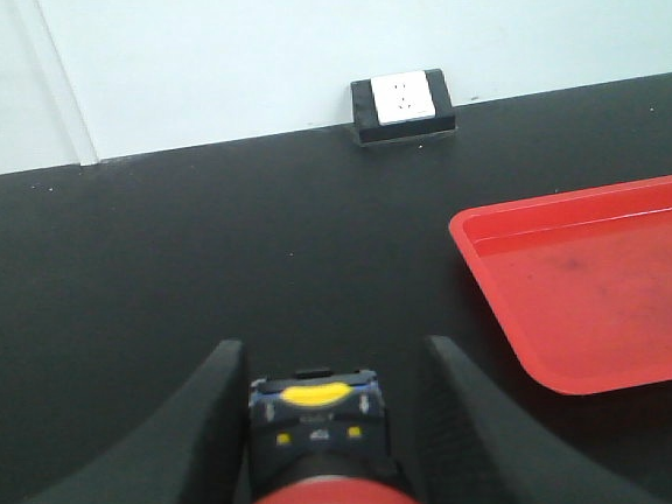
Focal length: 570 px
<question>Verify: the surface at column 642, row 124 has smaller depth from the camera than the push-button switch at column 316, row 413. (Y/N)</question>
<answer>N</answer>
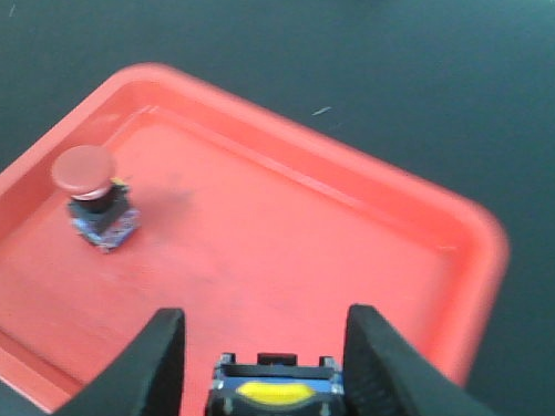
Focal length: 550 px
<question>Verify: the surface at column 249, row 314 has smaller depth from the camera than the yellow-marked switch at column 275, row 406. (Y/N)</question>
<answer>N</answer>
